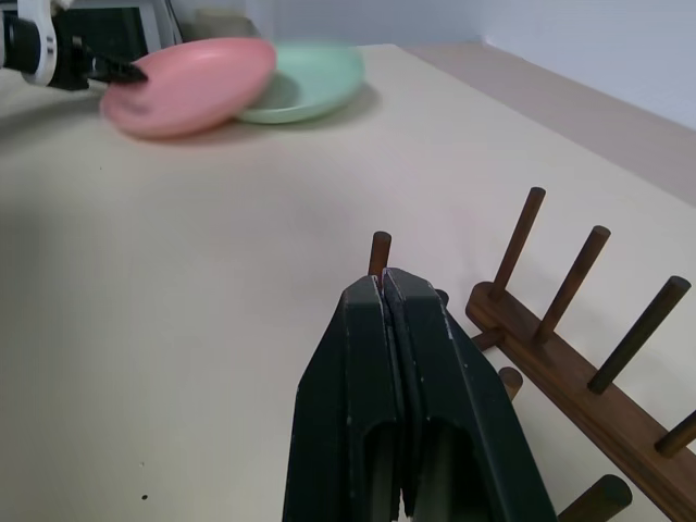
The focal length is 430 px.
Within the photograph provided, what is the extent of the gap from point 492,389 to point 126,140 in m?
0.46

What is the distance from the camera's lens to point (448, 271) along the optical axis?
306 mm

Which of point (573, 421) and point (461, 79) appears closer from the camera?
point (573, 421)

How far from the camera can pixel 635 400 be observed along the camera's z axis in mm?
234

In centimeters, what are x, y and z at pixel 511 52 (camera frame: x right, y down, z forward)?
(28.8, -35.4, 72.2)

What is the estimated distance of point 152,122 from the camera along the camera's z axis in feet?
1.38

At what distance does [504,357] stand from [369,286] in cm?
20.0

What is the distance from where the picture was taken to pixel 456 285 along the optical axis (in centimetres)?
29.7

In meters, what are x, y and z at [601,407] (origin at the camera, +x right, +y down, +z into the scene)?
(0.134, 0.076, 0.219)

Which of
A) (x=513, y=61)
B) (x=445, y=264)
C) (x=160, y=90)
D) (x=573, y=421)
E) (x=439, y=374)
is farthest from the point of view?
(x=513, y=61)

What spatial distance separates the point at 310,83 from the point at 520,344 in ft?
1.42

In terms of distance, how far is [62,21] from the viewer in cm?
42.6

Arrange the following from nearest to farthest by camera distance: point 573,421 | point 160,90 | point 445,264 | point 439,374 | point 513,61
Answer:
1. point 439,374
2. point 573,421
3. point 445,264
4. point 160,90
5. point 513,61

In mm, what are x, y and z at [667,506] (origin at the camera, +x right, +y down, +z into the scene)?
(147, 111, 192)

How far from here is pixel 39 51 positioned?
401 mm

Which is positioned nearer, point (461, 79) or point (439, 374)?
point (439, 374)

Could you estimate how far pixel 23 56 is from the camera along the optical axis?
1.308 feet

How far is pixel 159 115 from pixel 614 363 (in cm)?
44.7

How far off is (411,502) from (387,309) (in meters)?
0.03

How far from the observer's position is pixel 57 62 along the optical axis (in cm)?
41.3

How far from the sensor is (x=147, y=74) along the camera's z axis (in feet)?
1.64

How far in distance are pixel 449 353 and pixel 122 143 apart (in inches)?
17.77

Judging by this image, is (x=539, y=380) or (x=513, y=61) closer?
(x=539, y=380)
